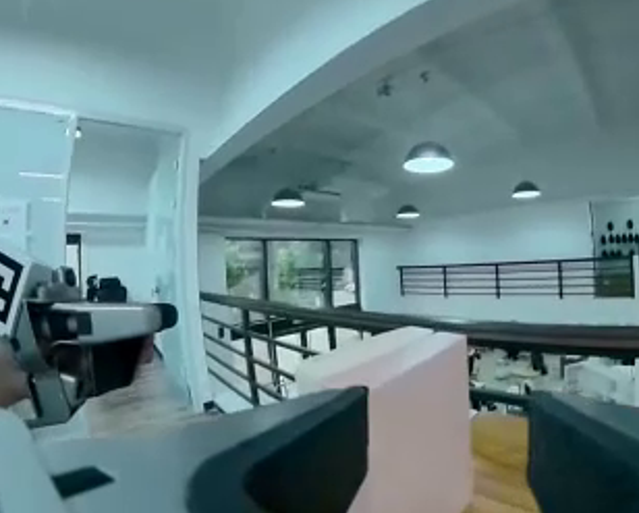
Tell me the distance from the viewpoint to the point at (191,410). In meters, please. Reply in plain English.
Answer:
Maybe 2.78 m.
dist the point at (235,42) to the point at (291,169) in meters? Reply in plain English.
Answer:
Just about 3.77 m.
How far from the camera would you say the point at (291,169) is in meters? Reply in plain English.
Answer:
Around 6.29 m.
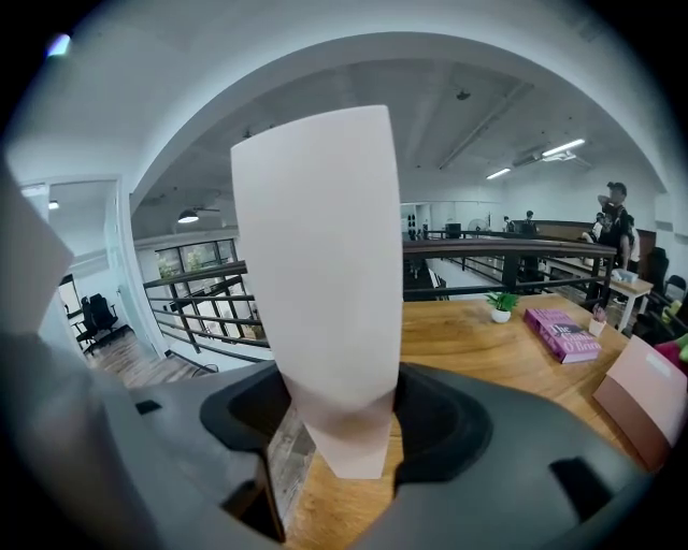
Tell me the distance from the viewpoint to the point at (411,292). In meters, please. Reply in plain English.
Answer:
Maybe 0.73 m.
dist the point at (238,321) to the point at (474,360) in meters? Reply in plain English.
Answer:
Just about 1.35 m.
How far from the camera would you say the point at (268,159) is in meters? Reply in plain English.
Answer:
Around 0.04 m.
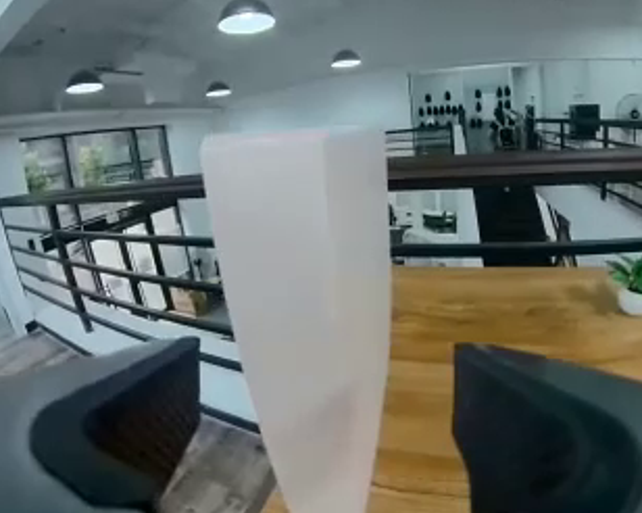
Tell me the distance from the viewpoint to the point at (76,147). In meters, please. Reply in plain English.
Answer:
Maybe 4.74 m.
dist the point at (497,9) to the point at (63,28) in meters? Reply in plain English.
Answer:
Just about 7.13 m.
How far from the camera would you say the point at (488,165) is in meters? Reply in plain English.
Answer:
Around 0.64 m.
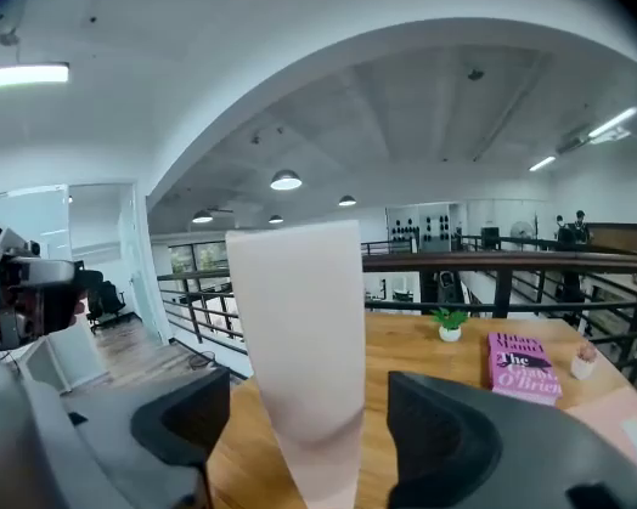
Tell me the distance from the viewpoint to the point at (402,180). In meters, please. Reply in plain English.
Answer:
Maybe 5.62 m.
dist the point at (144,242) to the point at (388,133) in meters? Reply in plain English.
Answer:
Just about 5.11 m.
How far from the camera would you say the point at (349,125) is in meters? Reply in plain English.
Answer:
Around 3.53 m.
